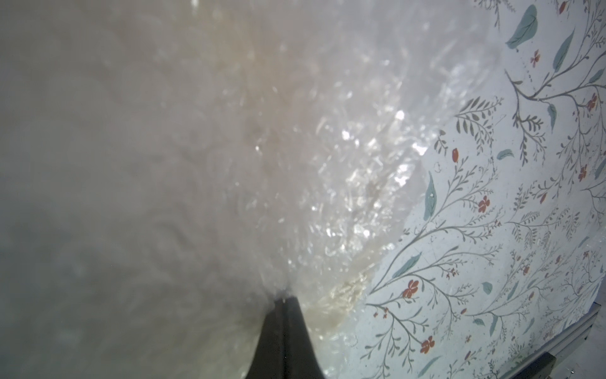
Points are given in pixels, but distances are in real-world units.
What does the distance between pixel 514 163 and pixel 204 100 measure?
0.221 metres

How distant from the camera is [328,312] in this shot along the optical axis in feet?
0.404

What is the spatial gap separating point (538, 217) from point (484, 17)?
0.186m

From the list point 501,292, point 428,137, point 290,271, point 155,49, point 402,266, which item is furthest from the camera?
point 501,292

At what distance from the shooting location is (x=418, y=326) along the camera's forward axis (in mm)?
170

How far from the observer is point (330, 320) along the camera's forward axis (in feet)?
0.412

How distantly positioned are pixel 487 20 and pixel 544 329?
0.377m

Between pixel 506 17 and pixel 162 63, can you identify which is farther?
pixel 506 17

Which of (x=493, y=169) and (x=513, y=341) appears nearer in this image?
(x=493, y=169)

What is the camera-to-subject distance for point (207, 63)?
67mm

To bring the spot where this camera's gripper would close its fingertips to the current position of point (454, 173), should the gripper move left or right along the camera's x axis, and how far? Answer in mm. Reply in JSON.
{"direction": "right", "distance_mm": 107}

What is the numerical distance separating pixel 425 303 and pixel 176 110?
0.203m

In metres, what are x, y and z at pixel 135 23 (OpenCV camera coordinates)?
(-0.045, -0.044, 0.060)

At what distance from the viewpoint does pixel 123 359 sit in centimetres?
8.3

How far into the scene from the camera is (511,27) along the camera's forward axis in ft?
0.419

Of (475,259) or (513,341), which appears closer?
(475,259)

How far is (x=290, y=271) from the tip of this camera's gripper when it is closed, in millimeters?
15

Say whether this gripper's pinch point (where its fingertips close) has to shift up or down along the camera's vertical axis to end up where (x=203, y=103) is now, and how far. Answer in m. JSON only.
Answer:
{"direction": "up", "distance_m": 0.076}

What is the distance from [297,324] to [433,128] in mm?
122

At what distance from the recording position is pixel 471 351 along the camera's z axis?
0.217 m

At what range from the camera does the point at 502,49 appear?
0.425ft

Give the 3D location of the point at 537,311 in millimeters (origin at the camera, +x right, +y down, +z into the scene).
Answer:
(297, 140, 256)

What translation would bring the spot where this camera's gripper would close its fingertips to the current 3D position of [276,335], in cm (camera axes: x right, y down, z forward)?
(-0.6, -0.4, -2.5)

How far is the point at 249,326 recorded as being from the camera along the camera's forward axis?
100 mm

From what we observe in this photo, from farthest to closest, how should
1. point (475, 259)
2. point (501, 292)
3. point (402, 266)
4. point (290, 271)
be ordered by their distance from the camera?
point (501, 292) > point (475, 259) > point (402, 266) > point (290, 271)

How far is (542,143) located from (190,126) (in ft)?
0.836

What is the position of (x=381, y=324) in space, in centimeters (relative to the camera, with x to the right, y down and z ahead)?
(6.3, 9.1, 15.1)
